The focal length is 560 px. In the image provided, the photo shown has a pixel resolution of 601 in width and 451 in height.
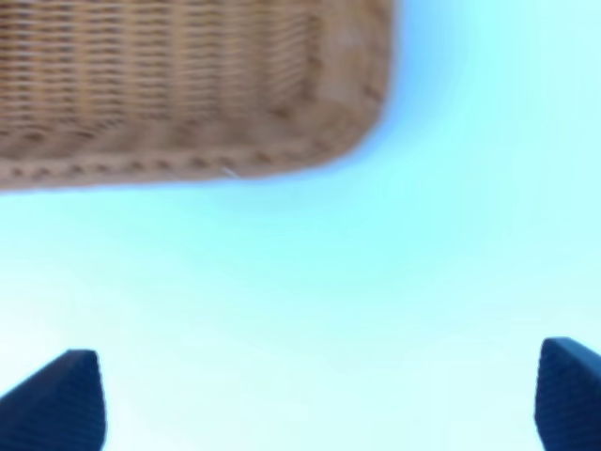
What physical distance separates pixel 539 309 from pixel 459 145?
97 mm

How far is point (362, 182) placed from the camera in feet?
1.010

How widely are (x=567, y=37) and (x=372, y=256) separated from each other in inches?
6.02

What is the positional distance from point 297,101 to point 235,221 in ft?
0.242

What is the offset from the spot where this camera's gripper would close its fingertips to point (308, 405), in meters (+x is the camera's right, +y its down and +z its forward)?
(0.001, 0.066, 0.193)

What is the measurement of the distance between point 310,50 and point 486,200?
0.400ft

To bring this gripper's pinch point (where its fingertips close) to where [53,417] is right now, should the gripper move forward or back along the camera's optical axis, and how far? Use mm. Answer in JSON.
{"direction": "back", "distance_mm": 20}

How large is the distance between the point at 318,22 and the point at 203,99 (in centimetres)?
7.1

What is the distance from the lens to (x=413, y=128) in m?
0.305

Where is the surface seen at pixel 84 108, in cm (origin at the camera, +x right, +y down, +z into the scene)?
(-11.3, -6.4, 30.0)

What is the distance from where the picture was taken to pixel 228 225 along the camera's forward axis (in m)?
0.314

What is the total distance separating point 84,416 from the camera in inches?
4.37

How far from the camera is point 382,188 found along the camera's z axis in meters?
0.307

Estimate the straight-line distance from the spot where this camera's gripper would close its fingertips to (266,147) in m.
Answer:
0.160

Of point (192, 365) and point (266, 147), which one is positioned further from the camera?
point (192, 365)

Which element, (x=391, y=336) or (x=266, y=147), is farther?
(x=391, y=336)

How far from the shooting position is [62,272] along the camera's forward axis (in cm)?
32.2

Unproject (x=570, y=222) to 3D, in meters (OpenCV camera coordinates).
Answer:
(0.143, -0.004, 0.300)

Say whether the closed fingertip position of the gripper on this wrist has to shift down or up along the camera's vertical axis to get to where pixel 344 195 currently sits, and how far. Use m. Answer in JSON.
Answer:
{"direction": "up", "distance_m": 0.049}

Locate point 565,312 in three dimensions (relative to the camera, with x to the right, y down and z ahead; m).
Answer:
(0.141, 0.044, 0.301)

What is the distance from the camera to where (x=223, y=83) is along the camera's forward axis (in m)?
0.294

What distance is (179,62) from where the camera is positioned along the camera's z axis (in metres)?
0.295

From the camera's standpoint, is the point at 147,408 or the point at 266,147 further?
the point at 147,408

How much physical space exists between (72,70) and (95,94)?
17mm

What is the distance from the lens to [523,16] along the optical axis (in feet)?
0.981
